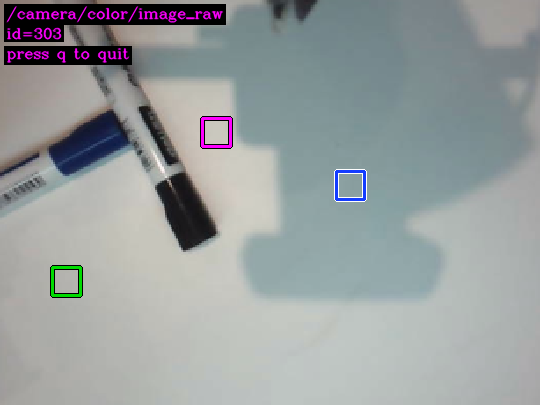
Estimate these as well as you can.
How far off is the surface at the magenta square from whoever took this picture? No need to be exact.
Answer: Looking through the camera, the surface at the magenta square is about 0.21 metres away.
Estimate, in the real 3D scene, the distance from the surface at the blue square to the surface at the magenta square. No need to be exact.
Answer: A straight line from the surface at the blue square to the surface at the magenta square would be 0.07 metres long.
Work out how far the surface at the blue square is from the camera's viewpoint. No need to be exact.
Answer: The camera depth at the surface at the blue square is 0.22 metres.
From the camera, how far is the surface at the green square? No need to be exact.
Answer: The depth of the surface at the green square is 0.21 metres.
